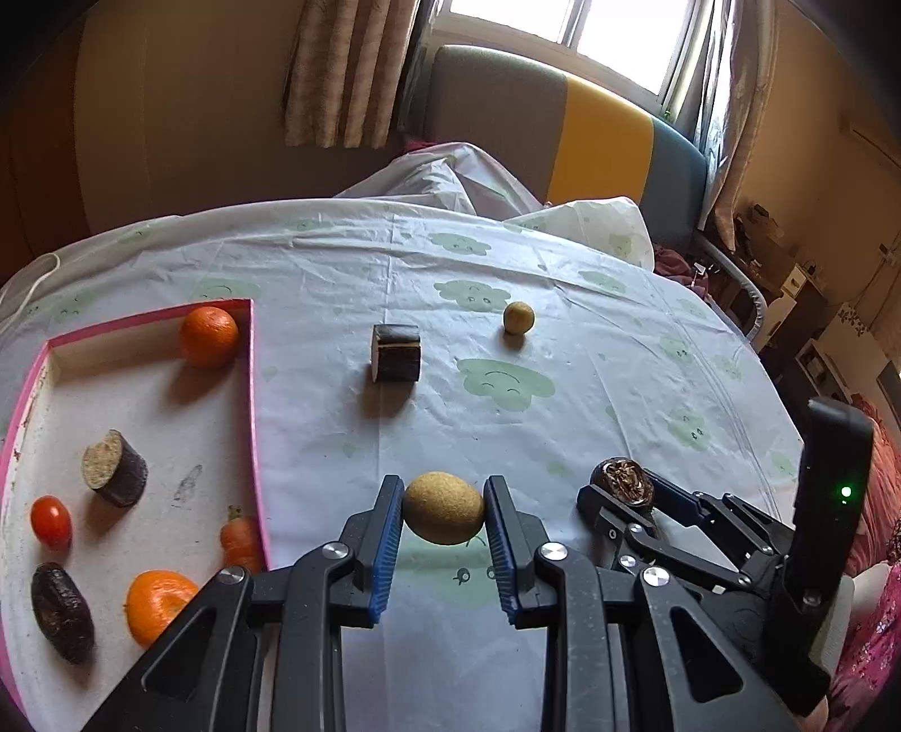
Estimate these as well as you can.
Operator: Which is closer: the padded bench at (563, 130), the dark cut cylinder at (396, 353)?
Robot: the dark cut cylinder
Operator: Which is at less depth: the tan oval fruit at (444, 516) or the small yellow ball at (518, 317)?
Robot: the tan oval fruit
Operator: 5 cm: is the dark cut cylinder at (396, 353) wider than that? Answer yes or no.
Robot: no
